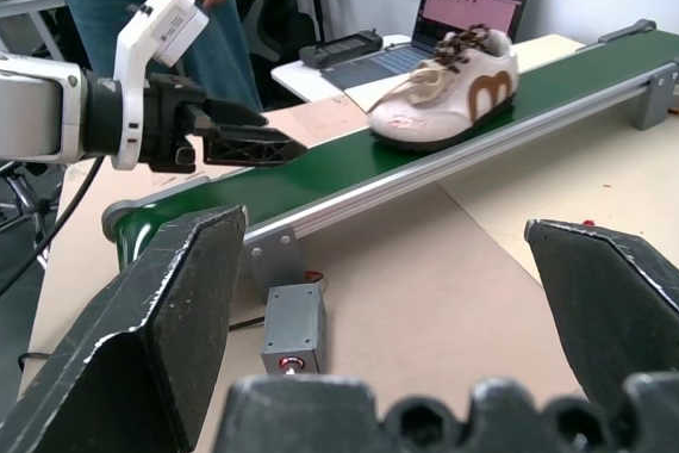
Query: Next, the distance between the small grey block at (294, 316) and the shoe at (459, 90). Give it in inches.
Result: Looks like 9.3in.
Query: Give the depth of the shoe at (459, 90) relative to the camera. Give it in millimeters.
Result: Depth: 408mm.
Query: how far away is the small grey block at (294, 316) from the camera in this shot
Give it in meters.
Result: That's 0.319m.
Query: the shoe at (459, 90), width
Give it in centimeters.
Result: 7.4cm
